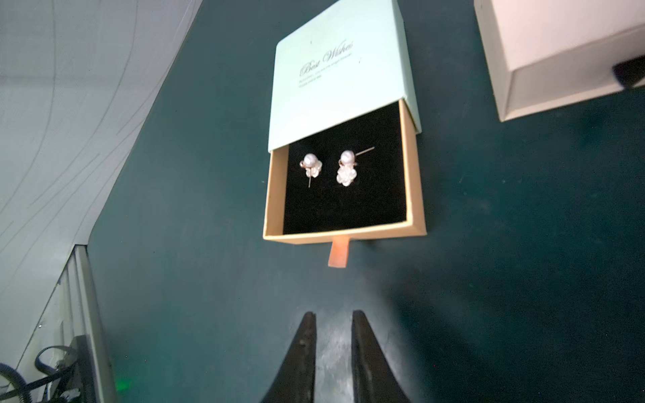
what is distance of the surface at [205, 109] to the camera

30.2 cm

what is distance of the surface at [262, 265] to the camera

17.8 cm

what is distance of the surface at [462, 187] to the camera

12.0 cm

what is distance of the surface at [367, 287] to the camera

13.2 cm

